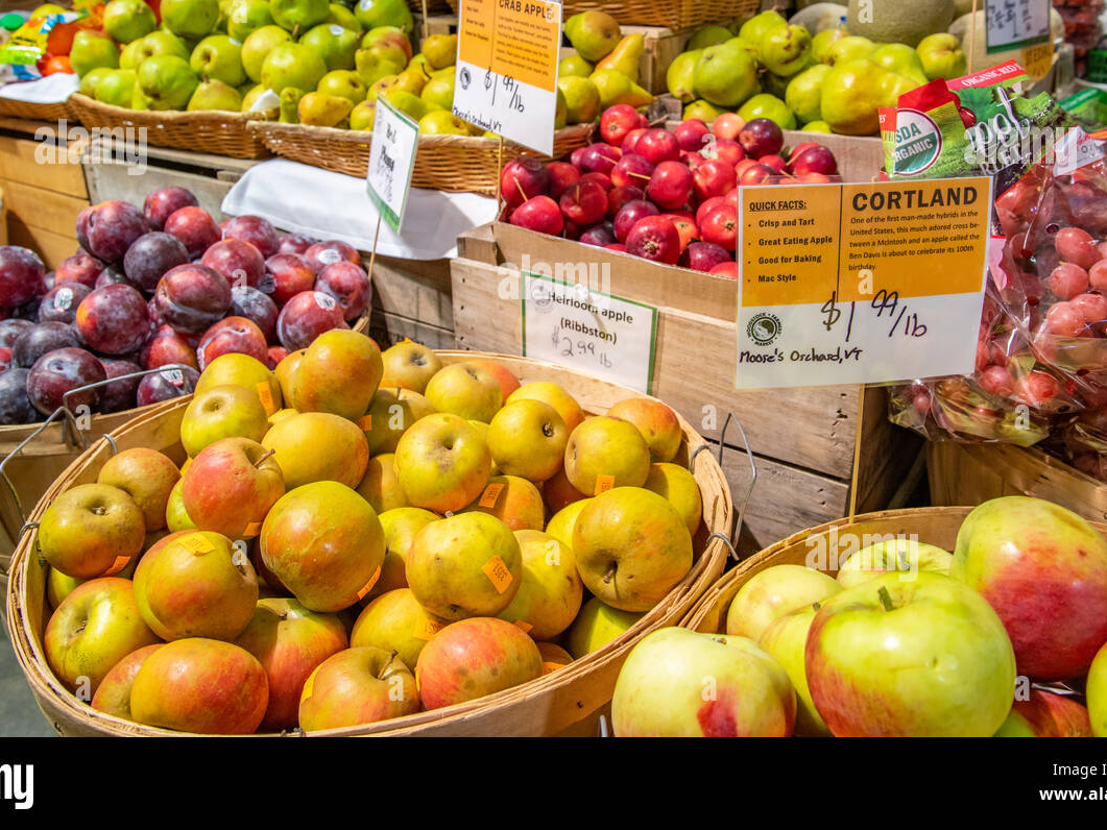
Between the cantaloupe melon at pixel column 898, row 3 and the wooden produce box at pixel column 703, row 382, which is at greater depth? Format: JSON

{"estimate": "cantaloupe melon"}

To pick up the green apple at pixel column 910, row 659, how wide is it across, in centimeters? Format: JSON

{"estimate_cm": 9}

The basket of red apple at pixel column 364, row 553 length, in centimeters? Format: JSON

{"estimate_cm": 45}

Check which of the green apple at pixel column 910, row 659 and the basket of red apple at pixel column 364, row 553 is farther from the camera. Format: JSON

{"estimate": "basket of red apple"}

